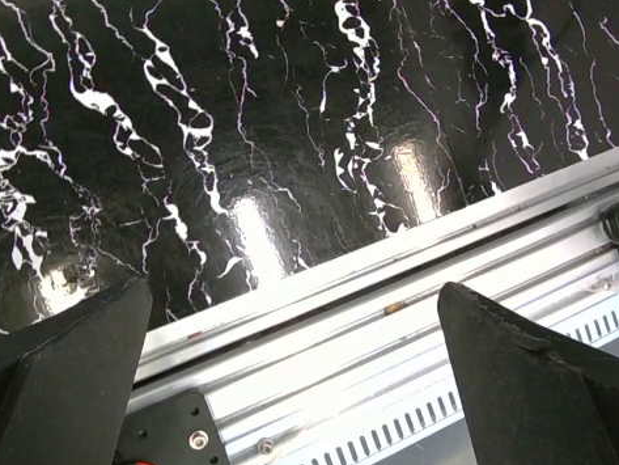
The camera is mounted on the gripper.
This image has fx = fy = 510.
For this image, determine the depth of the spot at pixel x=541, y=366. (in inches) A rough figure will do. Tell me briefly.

The camera is 4 inches from the spot at pixel x=541, y=366.

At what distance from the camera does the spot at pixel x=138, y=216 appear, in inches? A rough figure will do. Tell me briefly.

Close to 15 inches.

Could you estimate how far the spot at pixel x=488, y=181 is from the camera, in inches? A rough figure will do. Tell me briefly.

I'd say 18 inches.

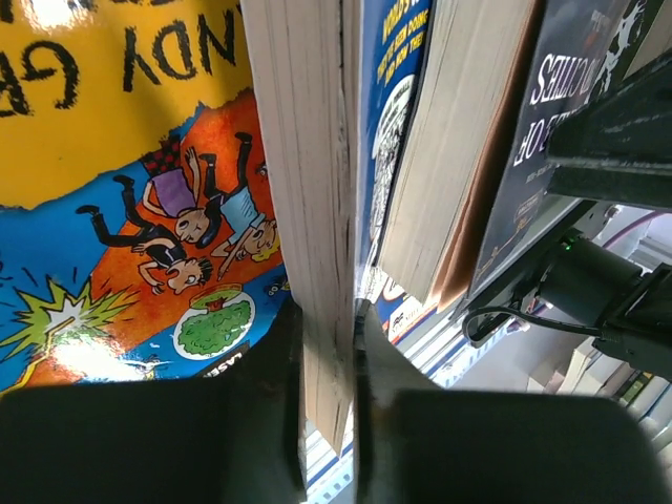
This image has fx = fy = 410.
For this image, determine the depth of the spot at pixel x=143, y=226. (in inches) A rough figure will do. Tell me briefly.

The camera is 4 inches from the spot at pixel x=143, y=226.

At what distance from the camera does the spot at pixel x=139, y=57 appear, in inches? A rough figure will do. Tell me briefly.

Close to 3 inches.

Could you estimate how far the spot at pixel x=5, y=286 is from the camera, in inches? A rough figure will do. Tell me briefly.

I'd say 3 inches.

